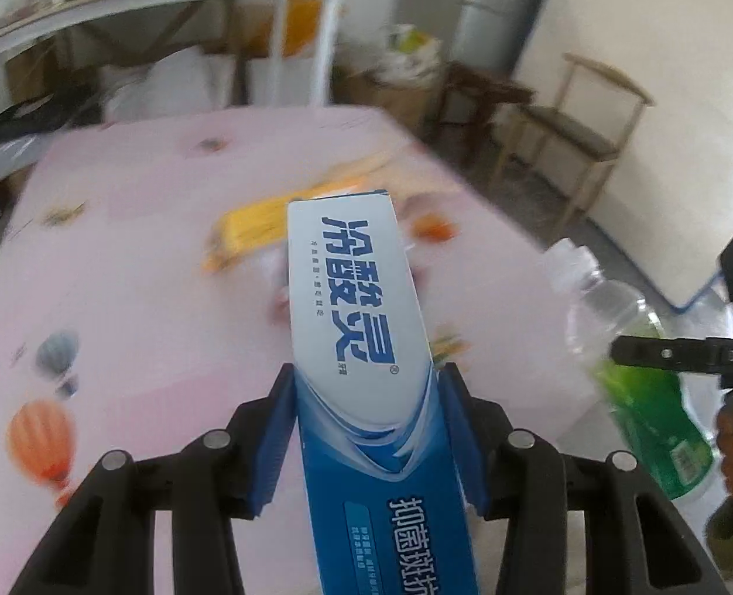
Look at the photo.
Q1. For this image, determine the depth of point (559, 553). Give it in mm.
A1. 43mm

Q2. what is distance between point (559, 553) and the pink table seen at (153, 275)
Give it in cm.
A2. 30.9cm

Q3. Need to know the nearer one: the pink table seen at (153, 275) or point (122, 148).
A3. the pink table seen at (153, 275)

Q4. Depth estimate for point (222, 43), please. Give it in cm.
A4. 114.2cm

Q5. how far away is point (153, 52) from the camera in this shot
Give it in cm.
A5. 105.8cm

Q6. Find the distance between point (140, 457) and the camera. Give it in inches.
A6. 6.6in

